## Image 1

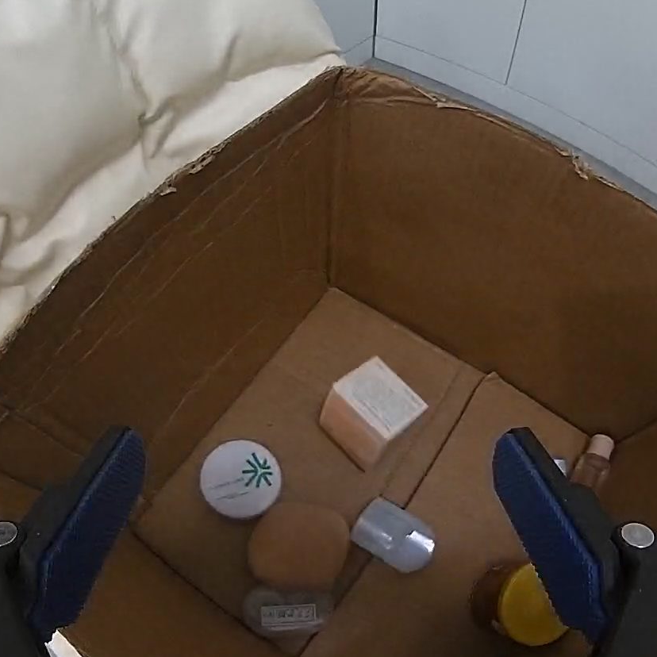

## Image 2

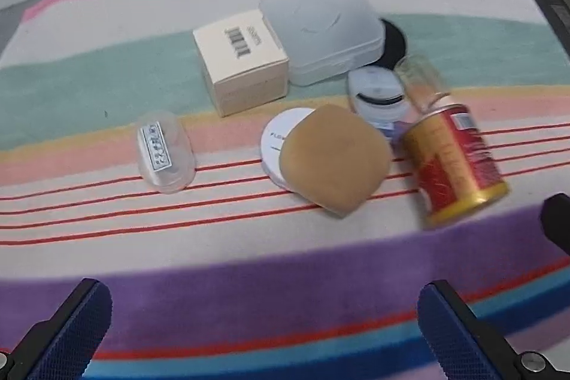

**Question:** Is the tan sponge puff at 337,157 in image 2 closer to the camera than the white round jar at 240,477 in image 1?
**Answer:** yes

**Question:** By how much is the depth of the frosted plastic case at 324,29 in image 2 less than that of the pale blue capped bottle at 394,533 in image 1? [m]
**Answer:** 0.05 m

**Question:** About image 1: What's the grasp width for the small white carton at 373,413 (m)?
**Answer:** 0.05 m

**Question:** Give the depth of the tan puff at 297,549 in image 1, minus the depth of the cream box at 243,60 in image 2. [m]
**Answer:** 0.08 m

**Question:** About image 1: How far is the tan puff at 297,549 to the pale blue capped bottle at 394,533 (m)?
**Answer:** 0.07 m

